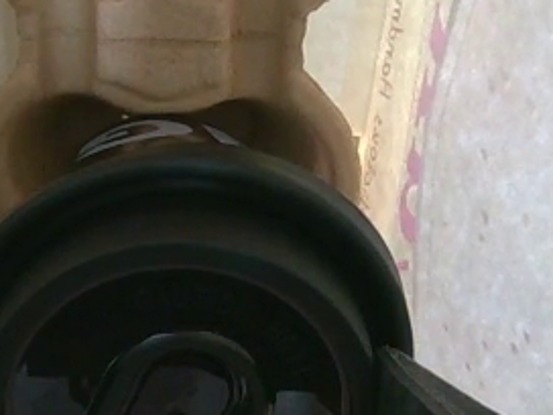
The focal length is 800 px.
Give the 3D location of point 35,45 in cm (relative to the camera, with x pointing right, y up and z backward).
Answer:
(-5.9, 3.9, -19.1)

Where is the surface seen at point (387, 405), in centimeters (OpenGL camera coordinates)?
(1.8, -3.4, -13.7)

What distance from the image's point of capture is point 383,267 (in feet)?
0.460

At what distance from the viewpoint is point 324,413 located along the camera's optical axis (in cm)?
13.6

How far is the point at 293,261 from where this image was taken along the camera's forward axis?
0.418 feet

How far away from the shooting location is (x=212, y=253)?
12.2 cm

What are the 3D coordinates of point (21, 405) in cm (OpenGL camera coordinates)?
(-4.3, -3.3, -12.8)

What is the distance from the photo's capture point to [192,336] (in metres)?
0.128

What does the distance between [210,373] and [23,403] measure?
0.032 m

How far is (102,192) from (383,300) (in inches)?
2.03

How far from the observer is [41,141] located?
202 millimetres

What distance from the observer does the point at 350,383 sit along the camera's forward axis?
134 millimetres

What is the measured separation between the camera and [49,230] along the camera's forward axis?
0.128 metres

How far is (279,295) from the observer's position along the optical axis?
0.414ft
